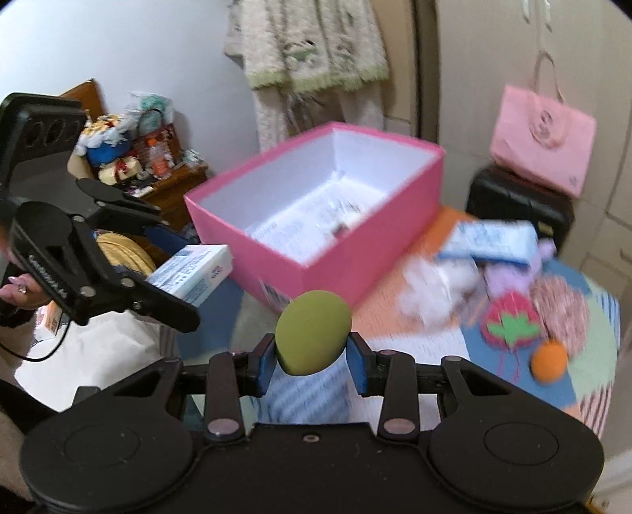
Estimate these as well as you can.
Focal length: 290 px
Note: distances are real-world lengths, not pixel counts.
### Quick check: how far is the point at (548, 323) from the point at (206, 147)? Use a full sentence.
As the crow flies, the point at (548, 323) to the point at (206, 147) is 161.2 cm.

### Nearer to camera: the point at (133, 346), or the point at (77, 156)? Use a full sentence.
In the comparison between the point at (133, 346) and the point at (77, 156), the closer to the camera is the point at (133, 346).

### Quick check: how far is the point at (133, 346) from the point at (77, 156)? Use a full sentence.
The distance separating the point at (133, 346) and the point at (77, 156) is roughly 89.5 cm.

### Tell me the distance from the camera to the point at (206, 147). Use a full sentence.
The camera depth at the point at (206, 147) is 145.2 cm.

### What is the distance between the point at (85, 120) and the point at (322, 210), measured point to point? Use a full sentence.
The Euclidean distance from the point at (85, 120) to the point at (322, 210) measures 36.1 cm.

### How far from the camera would you say the point at (292, 203) is? Use a full sentence.
Seen from the camera, the point at (292, 203) lies at a depth of 48.0 cm.

### Looking at this photo, what's the depth of the point at (85, 120)? Use a full sentence.
The picture puts the point at (85, 120) at a depth of 15.7 cm.

### Which is nearer to us in this shot, the point at (322, 210) or the point at (548, 323)? Use a full sentence.
Looking at the point at (322, 210) and the point at (548, 323), what sits nearer the lens is the point at (548, 323).

